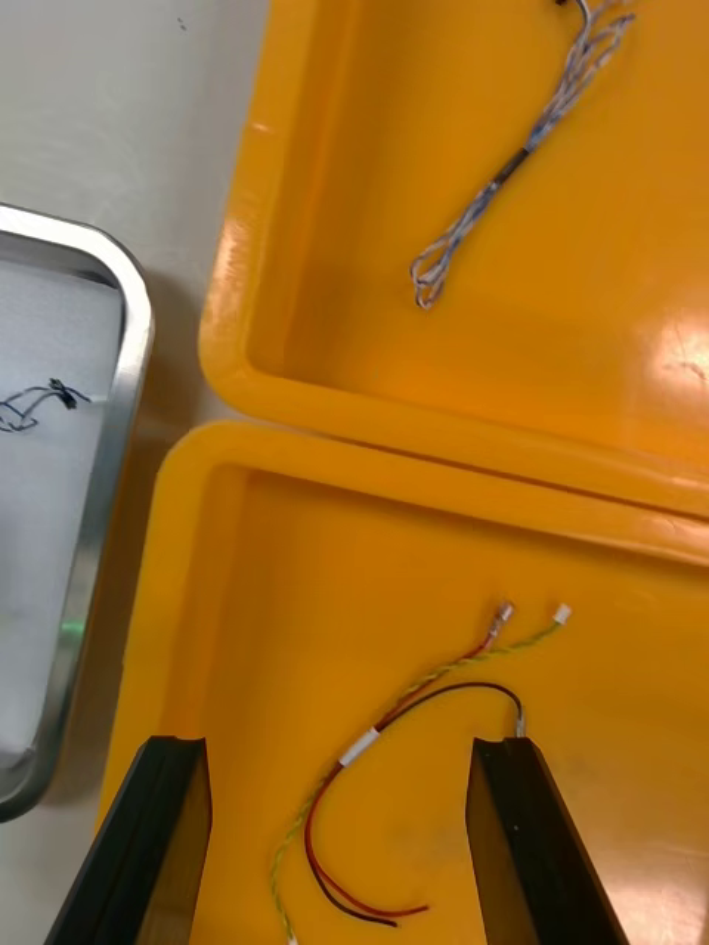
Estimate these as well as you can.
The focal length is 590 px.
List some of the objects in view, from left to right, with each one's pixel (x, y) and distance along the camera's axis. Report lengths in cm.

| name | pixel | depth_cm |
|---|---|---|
| silver metal tray | [27, 238] | 22.9 |
| yellow plastic tray | [291, 585] | 26.5 |
| yellow plastic tray | [566, 344] | 25.4 |
| blue white wire bundle | [596, 45] | 24.3 |

